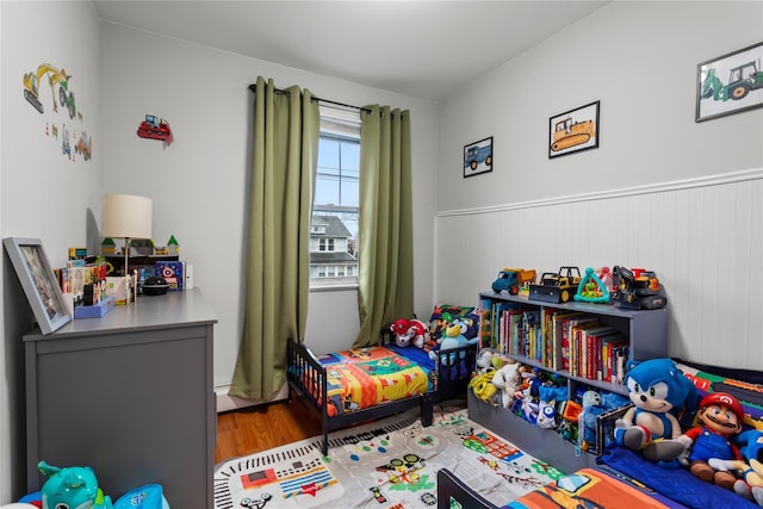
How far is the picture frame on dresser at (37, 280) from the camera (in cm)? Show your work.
Edges: (18, 237), (59, 329)
True size ~ 30.4 cm
Apparent size = sqrt((59 - 18)**2 + (329 - 237)**2) = 101 px
Focal length ~ 360 px
Distance = focal length * true size / apparent size = 360 * 30.4 / 101 = 108.4 cm
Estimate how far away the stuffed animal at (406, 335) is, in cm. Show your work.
Edges: (389, 329), (427, 329)
True size ~ 31.6 cm
Apparent size = 427 - 389 = 38 px
Distance = focal length * true size / apparent size = 360 * 31.6 / 38 = 299.4 cm
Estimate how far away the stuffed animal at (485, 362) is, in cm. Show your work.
Edges: (484, 348), (484, 372)
True size ~ 16.1 cm
Apparent size = 372 - 348 = 24 px
Distance = focal length * true size / apparent size = 360 * 16.1 / 24 = 241.5 cm
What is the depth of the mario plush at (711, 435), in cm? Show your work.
Edges: (718, 392), (718, 486)
True size ~ 34.1 cm
Apparent size = 486 - 392 = 94 px
Distance = focal length * true size / apparent size = 360 * 34.1 / 94 = 130.6 cm
